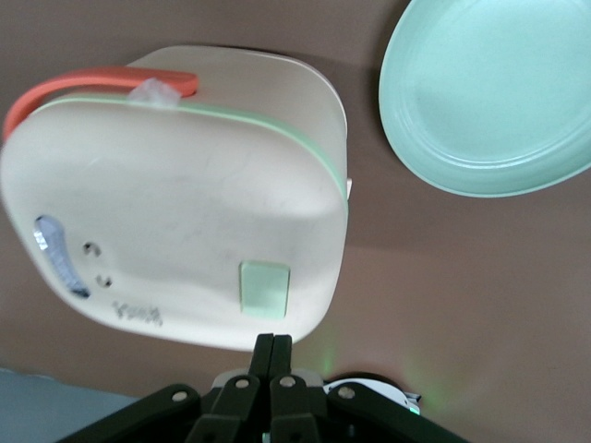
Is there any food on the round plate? No, it's empty.
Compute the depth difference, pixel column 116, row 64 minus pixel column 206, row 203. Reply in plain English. Roughly 14.8 cm farther from the camera.
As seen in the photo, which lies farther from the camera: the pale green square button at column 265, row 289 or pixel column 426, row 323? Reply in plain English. I'd go with pixel column 426, row 323.
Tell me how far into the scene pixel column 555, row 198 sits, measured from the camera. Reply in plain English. The depth is 33.6 cm.
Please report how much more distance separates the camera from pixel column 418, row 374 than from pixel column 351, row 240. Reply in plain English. It's 15.2 cm deeper.
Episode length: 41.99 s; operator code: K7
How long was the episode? 41.99 s
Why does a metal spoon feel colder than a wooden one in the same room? Metal conducts heat away from your hand faster than wood does.
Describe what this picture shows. A black gripper is near a white rounded appliance with an orange-red handle and a pale green square button, with a mint-coloured plate beside it on a brownish surface.
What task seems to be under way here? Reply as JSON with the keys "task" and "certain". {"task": "possibly reaching toward a closed white cooker-like appliance", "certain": false}
